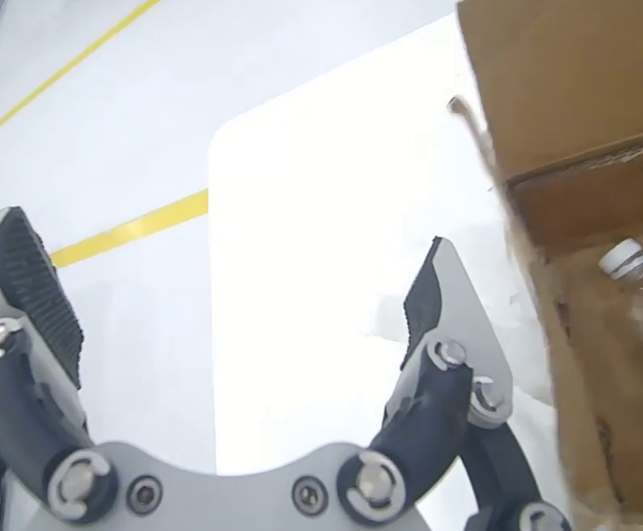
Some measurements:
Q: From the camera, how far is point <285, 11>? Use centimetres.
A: 146.5
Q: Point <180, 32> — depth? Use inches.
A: 67.7
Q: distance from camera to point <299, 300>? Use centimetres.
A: 48.1
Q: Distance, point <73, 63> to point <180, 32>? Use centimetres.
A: 99.7
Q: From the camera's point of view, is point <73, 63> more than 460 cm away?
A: no
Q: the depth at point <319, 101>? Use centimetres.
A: 54.0
